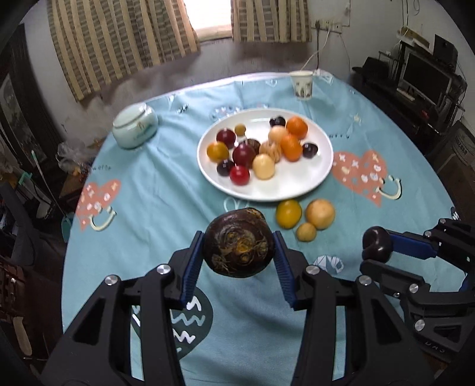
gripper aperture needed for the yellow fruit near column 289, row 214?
0.038 m.
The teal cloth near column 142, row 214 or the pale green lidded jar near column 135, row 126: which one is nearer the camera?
The teal cloth.
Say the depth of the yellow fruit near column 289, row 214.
0.243 m.
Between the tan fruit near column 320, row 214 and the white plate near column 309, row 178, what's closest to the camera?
The tan fruit.
